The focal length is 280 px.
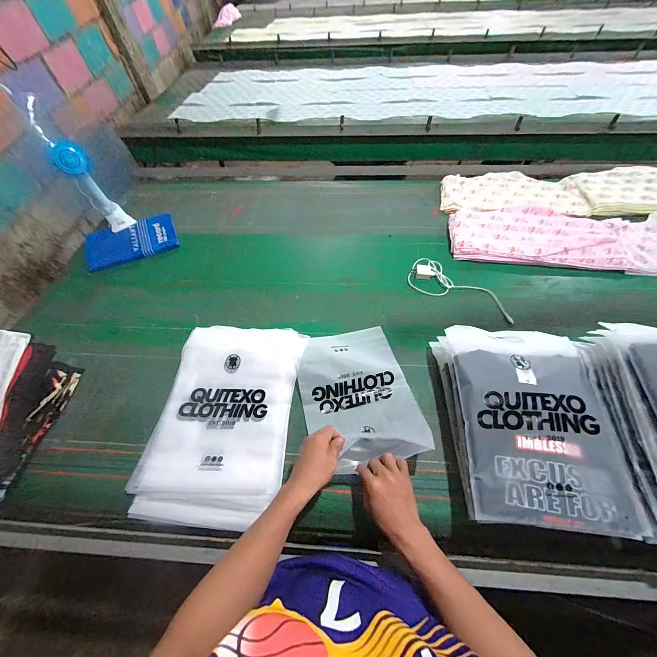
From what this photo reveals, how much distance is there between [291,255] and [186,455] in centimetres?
64.6

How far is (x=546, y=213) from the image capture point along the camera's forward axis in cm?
93.6

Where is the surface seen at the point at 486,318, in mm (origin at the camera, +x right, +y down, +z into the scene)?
(416, -25, 729)

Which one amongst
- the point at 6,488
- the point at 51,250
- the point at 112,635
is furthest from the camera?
the point at 51,250

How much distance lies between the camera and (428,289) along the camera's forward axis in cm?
83.0

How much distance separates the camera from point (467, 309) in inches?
29.51

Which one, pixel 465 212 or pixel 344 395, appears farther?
pixel 465 212

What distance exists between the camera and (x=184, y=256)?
0.987m

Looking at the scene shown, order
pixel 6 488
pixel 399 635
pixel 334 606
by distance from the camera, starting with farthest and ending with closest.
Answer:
pixel 6 488
pixel 334 606
pixel 399 635

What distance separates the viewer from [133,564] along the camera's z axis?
54.73 inches

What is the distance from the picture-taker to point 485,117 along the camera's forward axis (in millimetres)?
1558

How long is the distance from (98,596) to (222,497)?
148.1 centimetres

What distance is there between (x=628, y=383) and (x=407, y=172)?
110.1cm

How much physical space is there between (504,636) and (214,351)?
0.677 m

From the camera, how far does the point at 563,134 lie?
1.442 metres

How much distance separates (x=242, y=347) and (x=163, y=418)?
225 mm

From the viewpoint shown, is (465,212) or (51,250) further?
(51,250)

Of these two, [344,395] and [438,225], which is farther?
[438,225]

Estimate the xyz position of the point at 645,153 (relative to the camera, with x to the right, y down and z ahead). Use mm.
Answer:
(1508, -831, 1317)

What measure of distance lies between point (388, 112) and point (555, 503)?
212.3cm

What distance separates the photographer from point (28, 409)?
0.575 m

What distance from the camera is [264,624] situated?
0.908 feet

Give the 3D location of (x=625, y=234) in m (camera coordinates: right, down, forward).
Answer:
(0.927, -0.294, 0.865)
